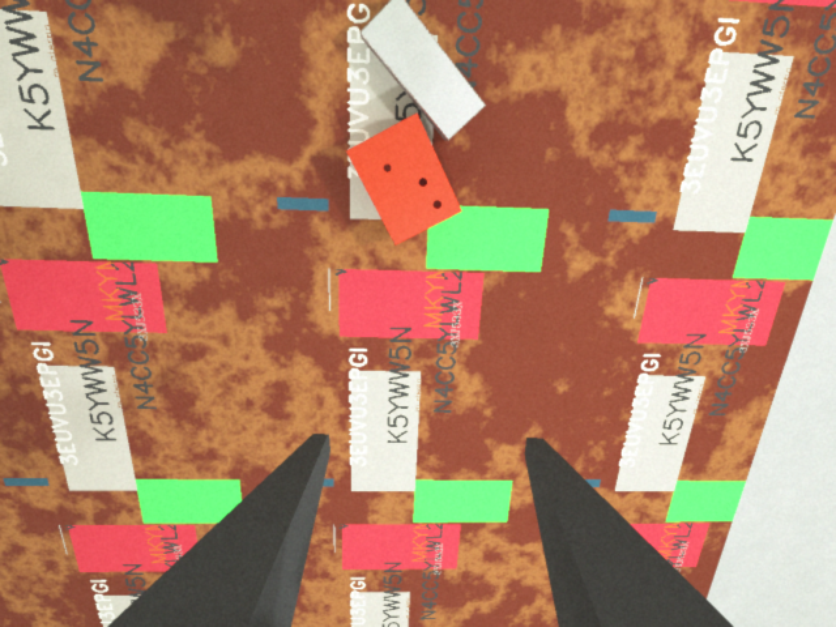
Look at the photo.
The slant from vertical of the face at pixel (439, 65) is 90 degrees.
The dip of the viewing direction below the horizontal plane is 70 degrees.
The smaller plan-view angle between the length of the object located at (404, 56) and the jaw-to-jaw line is 48 degrees.
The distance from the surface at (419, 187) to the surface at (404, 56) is 0.08 meters.
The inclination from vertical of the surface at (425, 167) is 90 degrees.
